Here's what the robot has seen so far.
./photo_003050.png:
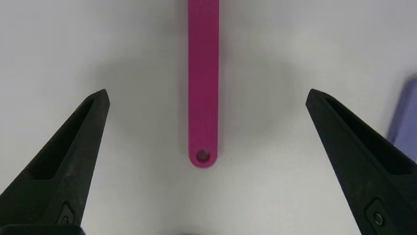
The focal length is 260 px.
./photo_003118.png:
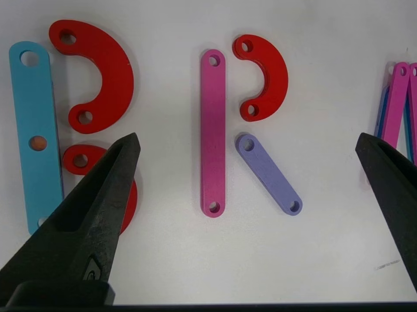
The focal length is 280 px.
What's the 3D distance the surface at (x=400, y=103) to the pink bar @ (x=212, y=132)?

Roughly 7.8 inches

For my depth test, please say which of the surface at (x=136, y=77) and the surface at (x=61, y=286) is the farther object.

The surface at (x=136, y=77)

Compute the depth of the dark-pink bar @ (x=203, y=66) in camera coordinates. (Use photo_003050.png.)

Roughly 6.0 inches

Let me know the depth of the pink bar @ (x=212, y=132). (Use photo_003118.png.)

Roughly 8.5 inches

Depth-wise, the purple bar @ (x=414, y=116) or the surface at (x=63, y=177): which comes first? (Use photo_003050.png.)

The surface at (x=63, y=177)

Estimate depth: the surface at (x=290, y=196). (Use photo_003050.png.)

Roughly 7.1 inches

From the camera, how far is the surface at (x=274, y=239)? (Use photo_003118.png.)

Roughly 9.7 inches

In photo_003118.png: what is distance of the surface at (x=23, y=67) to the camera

Roughly 6.8 inches

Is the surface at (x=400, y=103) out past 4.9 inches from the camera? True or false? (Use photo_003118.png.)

True

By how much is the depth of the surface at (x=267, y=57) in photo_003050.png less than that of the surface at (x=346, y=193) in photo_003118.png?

4.1 inches

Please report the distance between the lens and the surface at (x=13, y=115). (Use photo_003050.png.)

Roughly 6.3 inches

